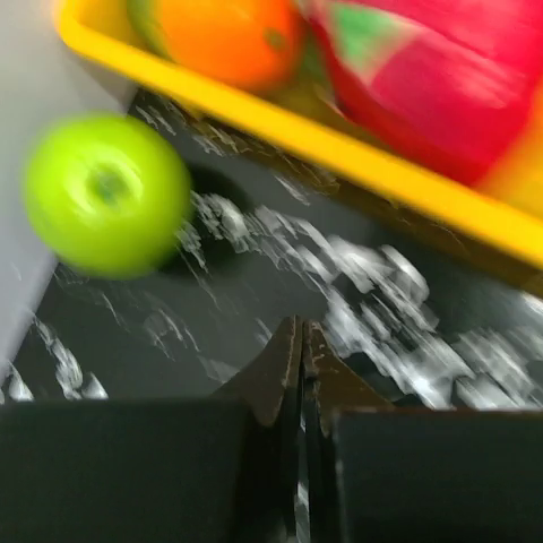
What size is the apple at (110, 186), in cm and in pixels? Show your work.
Physical span ≈ 7.9 cm
Edges: (71, 265), (142, 123)
Apparent span = √((142 − 71)² + (265 − 123)²) = 159 px
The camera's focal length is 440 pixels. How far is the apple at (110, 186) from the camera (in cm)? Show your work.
Distance = focal length × physical span ÷ apparent span = 440 × 7.9 ÷ 159 = 21.9 cm
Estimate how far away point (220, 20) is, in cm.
17.6
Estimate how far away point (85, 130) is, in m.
0.204
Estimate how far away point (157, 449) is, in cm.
3.3
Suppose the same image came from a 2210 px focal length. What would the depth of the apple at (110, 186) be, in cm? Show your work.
Distance = focal length × physical span ÷ apparent span = 2210 × 7.9 ÷ 159 = 109.8 cm
